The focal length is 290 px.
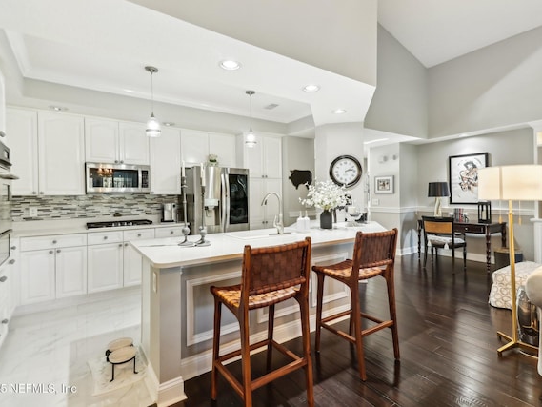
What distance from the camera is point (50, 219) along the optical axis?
3919 mm

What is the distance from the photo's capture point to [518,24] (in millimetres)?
4191

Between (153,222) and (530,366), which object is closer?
(530,366)

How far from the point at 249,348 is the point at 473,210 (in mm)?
5357

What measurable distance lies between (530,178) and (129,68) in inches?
156

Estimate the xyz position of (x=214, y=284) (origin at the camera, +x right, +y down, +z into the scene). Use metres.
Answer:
(-0.41, 0.60, 2.12)

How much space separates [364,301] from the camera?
341 cm

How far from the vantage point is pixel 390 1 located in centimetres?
409

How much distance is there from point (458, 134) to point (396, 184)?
4.52ft

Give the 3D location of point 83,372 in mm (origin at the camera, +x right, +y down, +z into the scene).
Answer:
(-1380, 1241, 2139)

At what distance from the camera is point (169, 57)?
2303mm

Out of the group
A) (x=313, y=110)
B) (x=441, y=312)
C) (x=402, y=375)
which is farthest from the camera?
(x=313, y=110)

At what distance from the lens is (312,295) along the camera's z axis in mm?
2729

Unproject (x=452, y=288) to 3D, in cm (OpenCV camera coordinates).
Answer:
(243, 113, 378)

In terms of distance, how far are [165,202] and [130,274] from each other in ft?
4.33

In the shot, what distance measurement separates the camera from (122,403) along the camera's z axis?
1.79m

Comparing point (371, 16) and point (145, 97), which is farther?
point (145, 97)

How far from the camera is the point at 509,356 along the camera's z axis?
218 centimetres

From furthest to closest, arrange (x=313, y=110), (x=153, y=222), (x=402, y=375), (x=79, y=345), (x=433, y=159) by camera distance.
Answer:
(x=433, y=159) → (x=153, y=222) → (x=313, y=110) → (x=79, y=345) → (x=402, y=375)

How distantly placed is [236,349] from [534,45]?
5781 millimetres

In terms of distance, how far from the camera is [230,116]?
473cm

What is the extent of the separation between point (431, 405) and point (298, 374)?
834mm

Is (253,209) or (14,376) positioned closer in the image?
(14,376)
